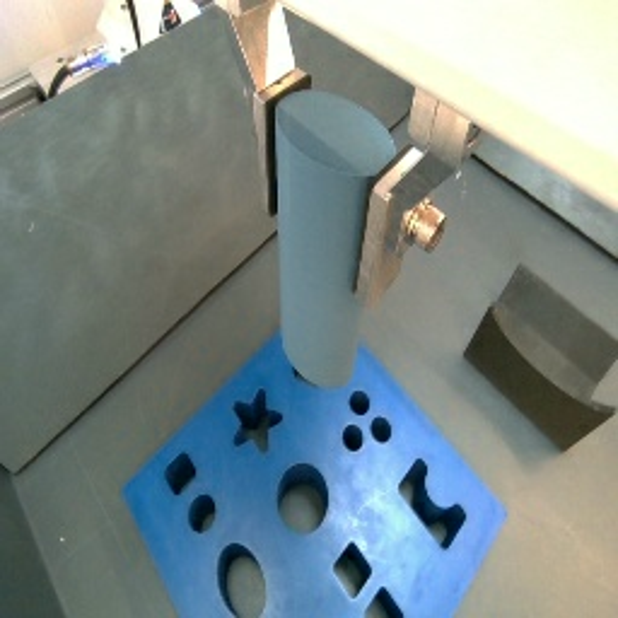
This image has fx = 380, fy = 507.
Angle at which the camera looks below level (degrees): 56
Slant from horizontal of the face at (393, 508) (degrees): 1
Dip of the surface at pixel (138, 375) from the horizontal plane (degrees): 0
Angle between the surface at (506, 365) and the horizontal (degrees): 90
